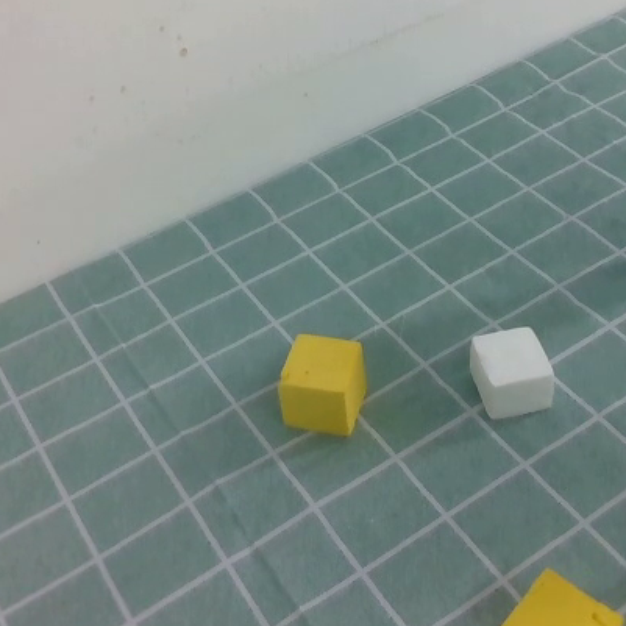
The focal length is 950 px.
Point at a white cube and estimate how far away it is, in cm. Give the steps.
Pixel: (509, 364)
Edges: (503, 332), (521, 414)
Span in pixels = sqrt((521 - 503)^2 + (414 - 332)^2) = 84 px
True span: about 4.3 cm
Depth = focal length * true span / span in pixels = 950 * 4.3 / 84 = 48.6 cm
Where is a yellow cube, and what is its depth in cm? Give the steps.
Pixel: (322, 386)
Edges: (315, 429), (330, 337)
Span in pixels = sqrt((330 - 315)^2 + (429 - 337)^2) = 93 px
True span: about 4.9 cm
Depth = focal length * true span / span in pixels = 950 * 4.9 / 93 = 50.1 cm
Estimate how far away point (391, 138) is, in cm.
70.6
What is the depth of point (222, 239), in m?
0.63
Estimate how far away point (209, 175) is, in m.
0.65
